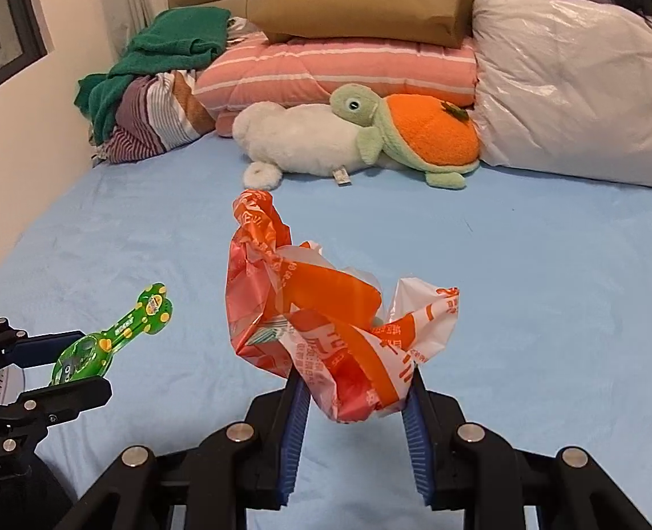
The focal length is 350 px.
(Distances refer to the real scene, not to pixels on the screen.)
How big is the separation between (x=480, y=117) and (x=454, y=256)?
0.25m

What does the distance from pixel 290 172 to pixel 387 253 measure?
25.4cm

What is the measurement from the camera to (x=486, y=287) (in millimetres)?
358

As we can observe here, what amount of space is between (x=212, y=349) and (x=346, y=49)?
1.768 ft

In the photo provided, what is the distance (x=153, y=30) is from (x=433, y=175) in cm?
96.3

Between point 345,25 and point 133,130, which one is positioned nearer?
point 345,25

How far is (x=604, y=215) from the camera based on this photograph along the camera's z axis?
39.1 cm

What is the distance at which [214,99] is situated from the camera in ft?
2.29

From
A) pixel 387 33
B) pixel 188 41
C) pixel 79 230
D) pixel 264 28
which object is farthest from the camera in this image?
pixel 188 41

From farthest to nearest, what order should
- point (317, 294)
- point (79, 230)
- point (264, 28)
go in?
point (79, 230) → point (264, 28) → point (317, 294)

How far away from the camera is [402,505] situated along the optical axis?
0.740 feet

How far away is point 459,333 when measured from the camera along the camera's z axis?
326 mm

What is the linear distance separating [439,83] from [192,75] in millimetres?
666

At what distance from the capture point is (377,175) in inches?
21.51

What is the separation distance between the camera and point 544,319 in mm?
311

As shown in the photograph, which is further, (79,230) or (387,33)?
(79,230)

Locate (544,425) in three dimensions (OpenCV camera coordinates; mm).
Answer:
(189, 139, 240)

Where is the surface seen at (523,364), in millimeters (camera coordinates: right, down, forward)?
(186, 93, 286)

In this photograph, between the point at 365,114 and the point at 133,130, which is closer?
the point at 365,114

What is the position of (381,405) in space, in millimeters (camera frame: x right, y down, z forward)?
(15, 40, 93)

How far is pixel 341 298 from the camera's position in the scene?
0.341 ft

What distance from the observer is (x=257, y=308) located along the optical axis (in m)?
0.11

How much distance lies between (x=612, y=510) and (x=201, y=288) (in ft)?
1.51
